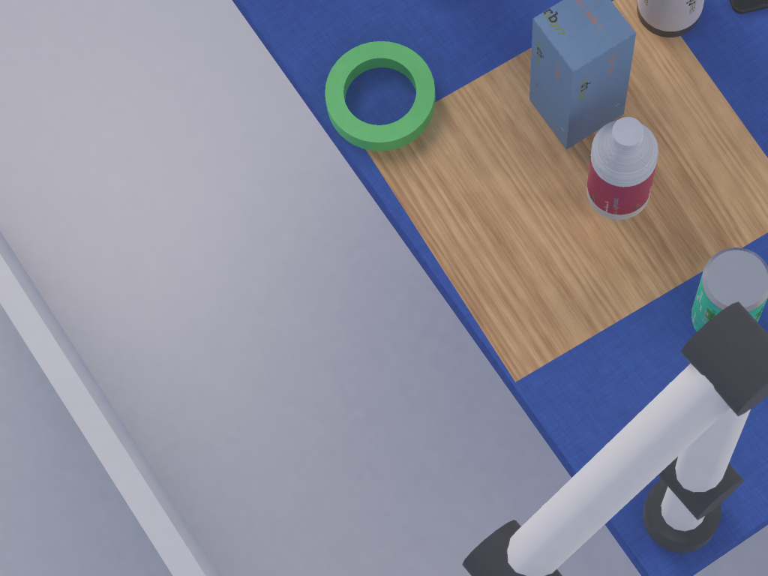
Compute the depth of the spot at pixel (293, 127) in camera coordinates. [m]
3.10

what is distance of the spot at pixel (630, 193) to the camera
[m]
2.06

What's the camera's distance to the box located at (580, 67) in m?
1.97

